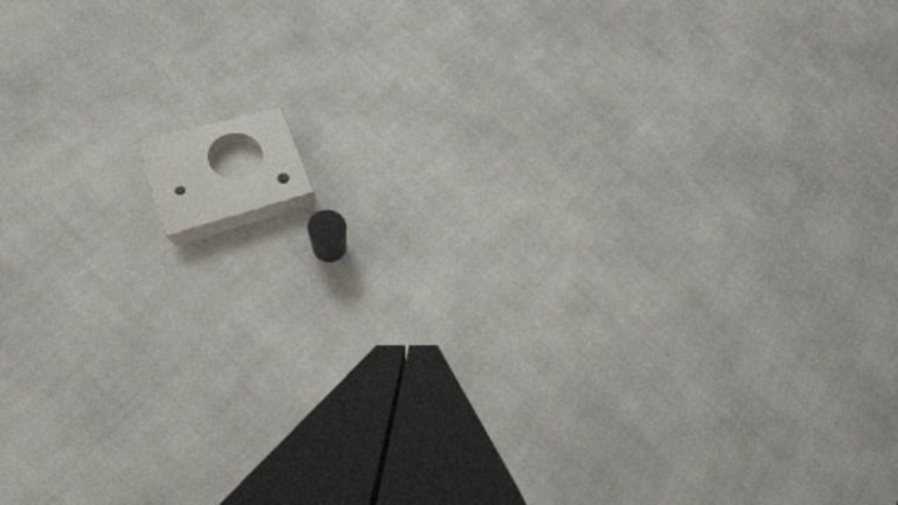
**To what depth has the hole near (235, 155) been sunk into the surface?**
0.8 cm

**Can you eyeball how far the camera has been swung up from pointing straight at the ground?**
21 degrees

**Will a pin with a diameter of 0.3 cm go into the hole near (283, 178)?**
yep

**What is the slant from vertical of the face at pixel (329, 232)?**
90 degrees

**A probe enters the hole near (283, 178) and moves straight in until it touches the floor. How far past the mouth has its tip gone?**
0.8 cm

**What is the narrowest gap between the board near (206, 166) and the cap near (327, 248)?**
1.6 cm

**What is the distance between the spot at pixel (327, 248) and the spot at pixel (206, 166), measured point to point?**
7.1 cm

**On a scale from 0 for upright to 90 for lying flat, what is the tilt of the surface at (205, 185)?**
90 degrees

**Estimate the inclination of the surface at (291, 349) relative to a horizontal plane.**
0 degrees

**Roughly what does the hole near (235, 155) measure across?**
2.5 cm

